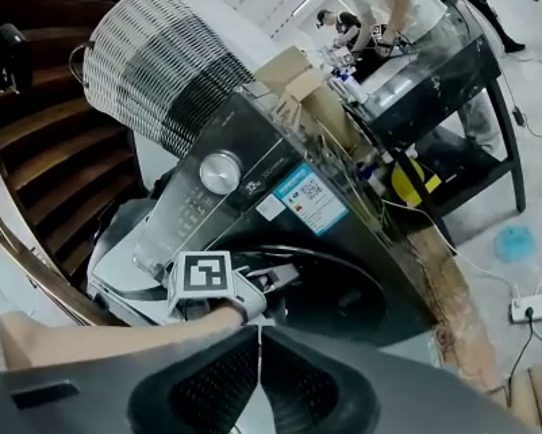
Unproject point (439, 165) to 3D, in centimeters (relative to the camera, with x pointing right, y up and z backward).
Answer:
(70.4, 21.7, -70.4)

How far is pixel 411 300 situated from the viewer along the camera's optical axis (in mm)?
418

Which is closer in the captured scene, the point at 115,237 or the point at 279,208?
the point at 279,208

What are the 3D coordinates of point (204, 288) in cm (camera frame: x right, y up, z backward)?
(-7.3, -7.9, -21.0)

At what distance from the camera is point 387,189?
1039mm

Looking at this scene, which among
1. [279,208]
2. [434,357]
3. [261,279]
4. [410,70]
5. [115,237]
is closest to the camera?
[261,279]

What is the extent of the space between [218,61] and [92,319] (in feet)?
6.053

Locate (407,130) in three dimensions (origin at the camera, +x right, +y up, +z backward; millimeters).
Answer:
(415, 264, -532)

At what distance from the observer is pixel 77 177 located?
47.12 inches

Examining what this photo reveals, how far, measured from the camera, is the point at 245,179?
302mm

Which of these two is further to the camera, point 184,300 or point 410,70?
point 410,70

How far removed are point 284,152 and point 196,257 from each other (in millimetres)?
181

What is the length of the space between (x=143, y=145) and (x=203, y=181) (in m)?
1.859

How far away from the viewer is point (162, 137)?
48.2 centimetres

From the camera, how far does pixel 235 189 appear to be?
314mm

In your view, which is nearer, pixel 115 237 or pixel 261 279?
pixel 261 279

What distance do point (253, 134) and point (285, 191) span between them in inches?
3.73

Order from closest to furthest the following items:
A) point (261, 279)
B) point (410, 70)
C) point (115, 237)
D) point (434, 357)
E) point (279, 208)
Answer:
point (261, 279) < point (279, 208) < point (434, 357) < point (410, 70) < point (115, 237)

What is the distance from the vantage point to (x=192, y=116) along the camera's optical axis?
1.421 ft

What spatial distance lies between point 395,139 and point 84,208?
2.066 meters

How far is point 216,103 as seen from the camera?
43.3cm

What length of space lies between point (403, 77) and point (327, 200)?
2.142 feet

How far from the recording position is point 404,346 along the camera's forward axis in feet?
1.732
